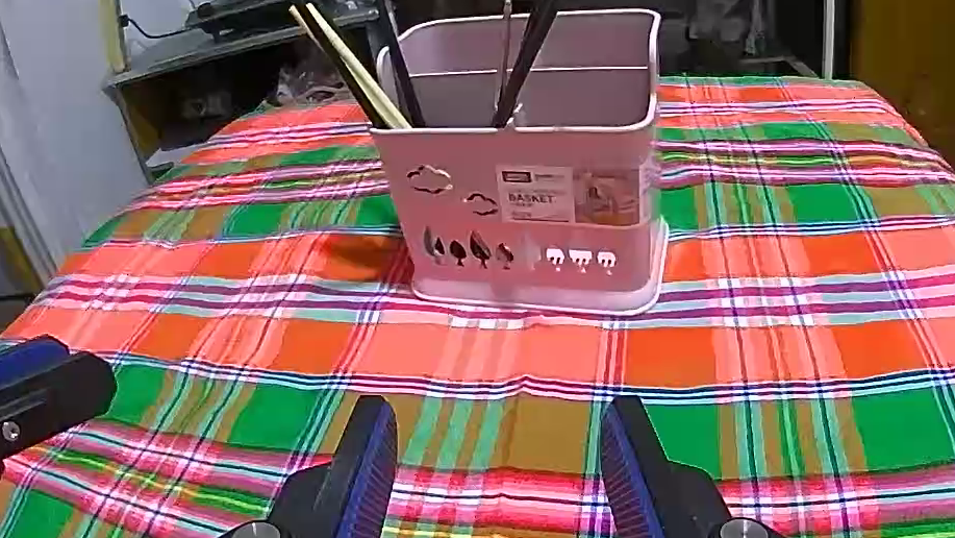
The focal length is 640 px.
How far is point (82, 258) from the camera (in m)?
0.495
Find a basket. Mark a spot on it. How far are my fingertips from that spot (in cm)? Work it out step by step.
Where the fingertips would meet: pixel (498, 431), depth ≈ 12.9 cm
Basket: pixel (541, 211), depth ≈ 32.5 cm
Forward = object depth - fingertip depth = 32.5 - 12.9 = 19.6 cm
Right of the fingertips ≈ 2.3 cm
Down from the fingertips ≈ -5.9 cm
Distance = √(forward² + right² + down²) = √(19.6² + 2.3² + (-5.9)²) = 20.6 cm
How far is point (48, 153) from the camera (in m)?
1.207
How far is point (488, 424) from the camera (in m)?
0.291
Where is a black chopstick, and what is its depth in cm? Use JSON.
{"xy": [402, 70], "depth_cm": 34.8}
